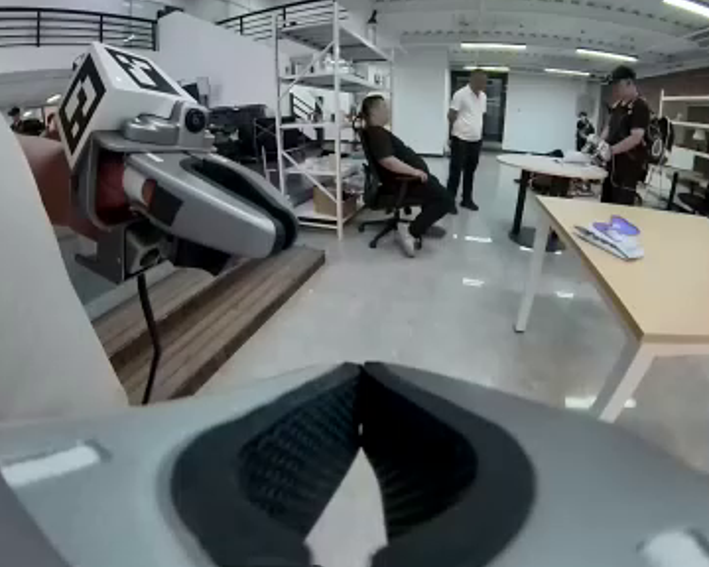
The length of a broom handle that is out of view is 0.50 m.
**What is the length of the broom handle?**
0.50 m

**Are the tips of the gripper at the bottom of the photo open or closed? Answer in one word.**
Closed

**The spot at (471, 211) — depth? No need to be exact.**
3.4 meters.

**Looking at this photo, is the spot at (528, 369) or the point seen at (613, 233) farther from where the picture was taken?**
The spot at (528, 369).

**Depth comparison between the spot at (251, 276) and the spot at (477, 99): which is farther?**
The spot at (477, 99).

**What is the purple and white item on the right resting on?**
The wooden-topped table

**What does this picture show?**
A wide-angle view past a gripper's dark jaws shows a bright workshop or office with another grey gripper on the left, three men in the background, shelves, and a wooden-topped table on the right.

